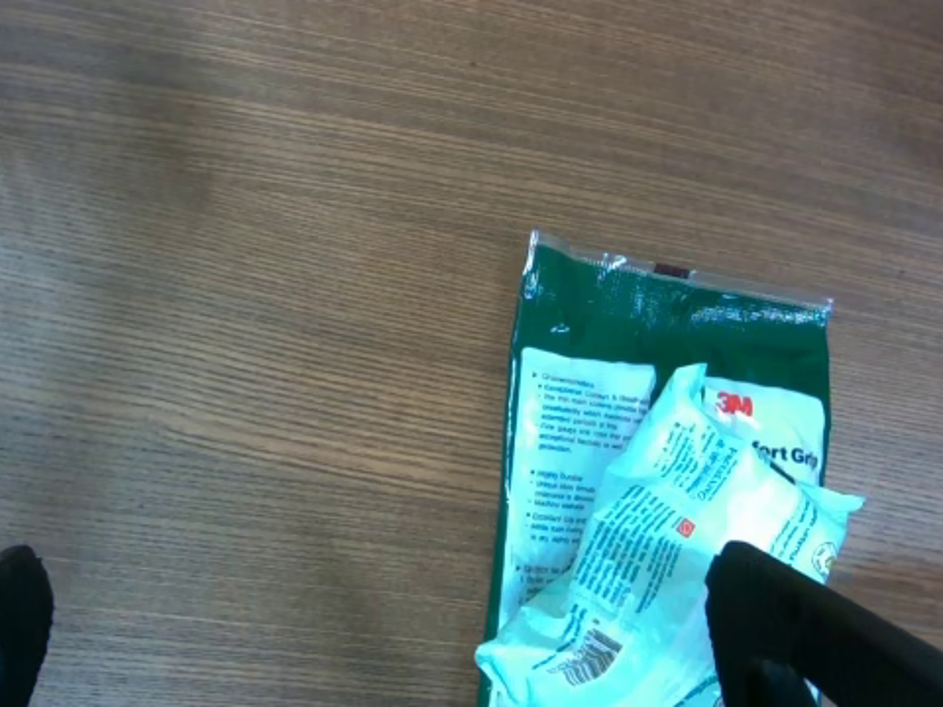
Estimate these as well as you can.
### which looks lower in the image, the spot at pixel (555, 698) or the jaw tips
The spot at pixel (555, 698)

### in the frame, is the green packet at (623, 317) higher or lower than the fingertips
Higher

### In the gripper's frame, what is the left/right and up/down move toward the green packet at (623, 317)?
Right 94 mm, down 24 mm

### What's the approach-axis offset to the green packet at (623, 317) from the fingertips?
160 mm

